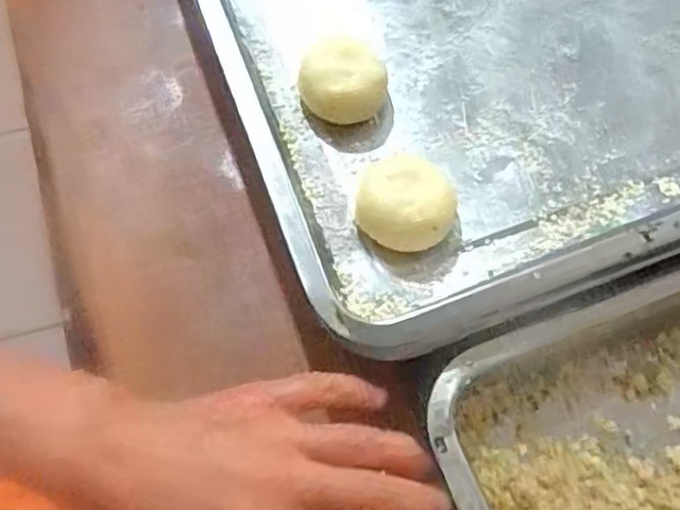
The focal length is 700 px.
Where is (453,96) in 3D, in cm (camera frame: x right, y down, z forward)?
(6.9, -9.6, 42.4)

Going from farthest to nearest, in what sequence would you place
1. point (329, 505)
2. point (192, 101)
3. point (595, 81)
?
point (192, 101), point (595, 81), point (329, 505)

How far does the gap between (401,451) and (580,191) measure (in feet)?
0.61

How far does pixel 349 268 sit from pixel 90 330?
163 millimetres

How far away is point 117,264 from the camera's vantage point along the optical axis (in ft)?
1.39

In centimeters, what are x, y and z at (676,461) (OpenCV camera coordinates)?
(16.9, 10.4, 35.4)

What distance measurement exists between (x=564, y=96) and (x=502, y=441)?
0.673ft

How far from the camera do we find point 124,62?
49.0cm

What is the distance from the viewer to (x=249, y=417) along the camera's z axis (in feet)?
0.96

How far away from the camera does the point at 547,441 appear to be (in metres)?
0.36

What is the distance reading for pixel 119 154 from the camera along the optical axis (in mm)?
456

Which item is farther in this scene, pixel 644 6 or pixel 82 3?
pixel 82 3

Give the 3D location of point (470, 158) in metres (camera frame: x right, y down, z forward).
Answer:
(0.075, -0.056, 0.405)

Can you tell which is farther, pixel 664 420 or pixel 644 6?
pixel 644 6

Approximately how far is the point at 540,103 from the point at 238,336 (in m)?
0.23

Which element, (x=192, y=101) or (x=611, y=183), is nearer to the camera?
(x=611, y=183)

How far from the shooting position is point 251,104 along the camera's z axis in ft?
1.34

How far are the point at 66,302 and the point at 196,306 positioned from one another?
0.08 metres

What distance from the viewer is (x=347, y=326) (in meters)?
0.33

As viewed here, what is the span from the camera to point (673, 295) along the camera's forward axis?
35.6 centimetres

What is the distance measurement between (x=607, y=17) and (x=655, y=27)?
3.0cm

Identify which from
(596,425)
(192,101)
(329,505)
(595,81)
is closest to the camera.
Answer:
(329,505)

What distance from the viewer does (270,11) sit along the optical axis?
451 millimetres
